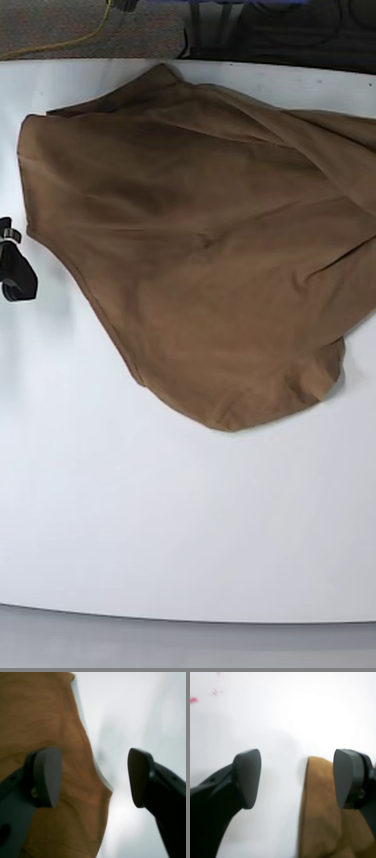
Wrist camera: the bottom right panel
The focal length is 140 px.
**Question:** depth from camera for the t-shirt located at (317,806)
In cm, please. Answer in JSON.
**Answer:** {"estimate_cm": 18.0}

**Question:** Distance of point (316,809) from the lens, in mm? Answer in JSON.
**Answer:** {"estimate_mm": 181}

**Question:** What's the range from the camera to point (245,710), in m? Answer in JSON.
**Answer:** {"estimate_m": 0.212}

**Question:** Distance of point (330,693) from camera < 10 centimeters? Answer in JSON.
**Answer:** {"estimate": false}

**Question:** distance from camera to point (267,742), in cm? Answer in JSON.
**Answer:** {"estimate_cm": 20.1}

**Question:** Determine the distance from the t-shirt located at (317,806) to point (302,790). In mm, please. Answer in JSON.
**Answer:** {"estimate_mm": 29}

